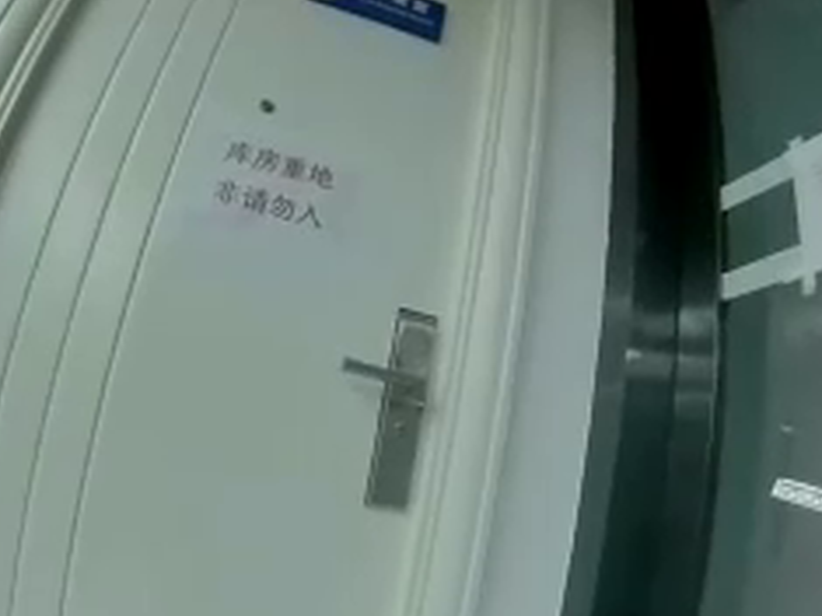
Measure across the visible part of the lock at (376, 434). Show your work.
Physical size ≈ 32.2 cm
Opposite edges: (364, 506), (397, 316)
Size in pixels = √((397 - 364)² + (506 - 316)²) = 193 px
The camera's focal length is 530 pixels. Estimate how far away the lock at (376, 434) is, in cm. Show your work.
Depth = focal length · physical size / size in pixels = 530 · 32.2 / 193 = 88.4 cm
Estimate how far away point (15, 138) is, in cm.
75.2
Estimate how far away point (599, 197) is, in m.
1.01
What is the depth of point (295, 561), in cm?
80.3
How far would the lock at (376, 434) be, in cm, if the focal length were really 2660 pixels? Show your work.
Depth = focal length · physical size / size in pixels = 2660 · 32.2 / 193 = 443.8 cm
